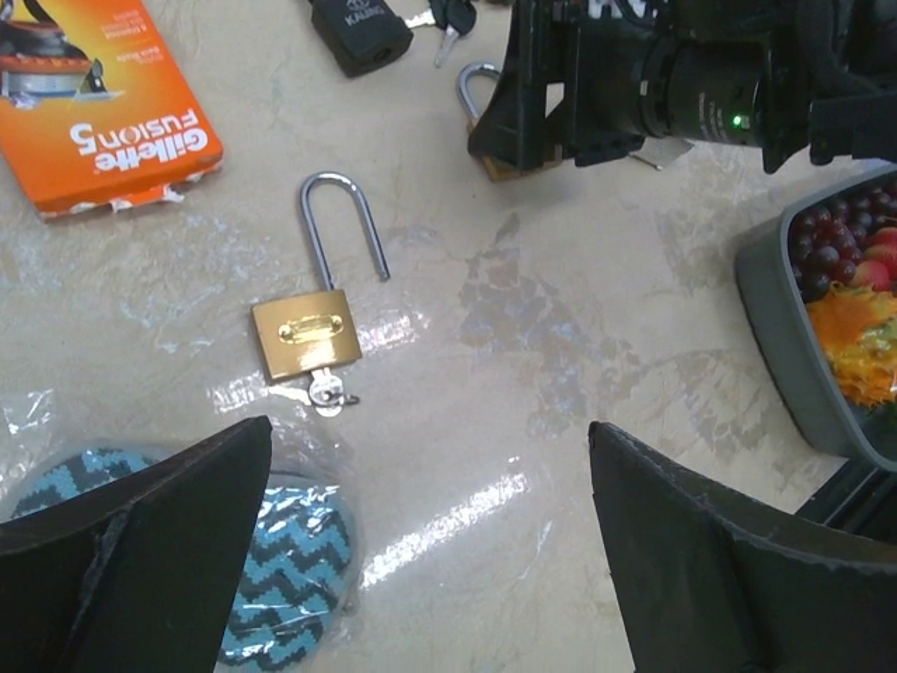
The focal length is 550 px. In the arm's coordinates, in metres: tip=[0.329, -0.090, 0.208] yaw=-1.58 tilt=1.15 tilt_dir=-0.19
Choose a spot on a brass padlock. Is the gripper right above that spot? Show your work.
Brass padlock: at (306, 330)
Spot straight below the gripper: (323, 461)
Gap right in the picture ≈ -0.011 m
Gap up in the picture ≈ 0.077 m
Picture right, in the arm's axes = (cos(yaw), sin(yaw)) = (cos(-1.58), sin(-1.58)) = (-0.009, -1.000)
Picture up, in the arm's axes = (-sin(yaw), cos(yaw)) = (1.000, -0.009)
Move = gap right × picture right + gap up × picture up = -0.011 × (-0.009, -1.000) + 0.077 × (1.000, -0.009) = (0.077, 0.010) m
Goal = tip + move = (0.329, -0.090) + (0.077, 0.010) = (0.406, -0.080) m
Length of the move = √(0.077² + 0.010²) = 0.078 m
Lined up (within 0.02 m)? 0.078 ≥ 0.02, so no
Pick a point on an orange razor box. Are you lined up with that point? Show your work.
Orange razor box: at (104, 125)
Spot straight below the gripper: (323, 461)
Gap right in the picture ≈ -0.128 m
Gap up in the picture ≈ 0.174 m
Picture right, in the arm's axes = (cos(yaw), sin(yaw)) = (cos(-1.58), sin(-1.58)) = (-0.009, -1.000)
Picture up, in the arm's axes = (-sin(yaw), cos(yaw)) = (1.000, -0.009)
Move = gap right × picture right + gap up × picture up = -0.128 × (-0.009, -1.000) + 0.174 × (1.000, -0.009) = (0.175, 0.126) m
Goal = tip + move = (0.329, -0.090) + (0.175, 0.126) = (0.504, 0.036) m
Length of the move = √(0.175² + 0.126²) = 0.216 m
Lined up (within 0.02 m)? 0.216 ≥ 0.02, so no
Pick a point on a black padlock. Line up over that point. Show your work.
Black padlock: at (362, 31)
Spot straight below the gripper: (323, 461)
Gap right in the picture ≈ 0.007 m
Gap up in the picture ≈ 0.285 m
Picture right, in the arm's axes = (cos(yaw), sin(yaw)) = (cos(-1.58), sin(-1.58)) = (-0.009, -1.000)
Picture up, in the arm's axes = (-sin(yaw), cos(yaw)) = (1.000, -0.009)
Move = gap right × picture right + gap up × picture up = 0.007 × (-0.009, -1.000) + 0.285 × (1.000, -0.009) = (0.285, -0.010) m
Goal = tip + move = (0.329, -0.090) + (0.285, -0.010) = (0.614, -0.100) m
Length of the move = √(0.285² + (-0.010)²) = 0.285 m
Already lined up (within 0.02 m)? 0.285 ≥ 0.02, so no
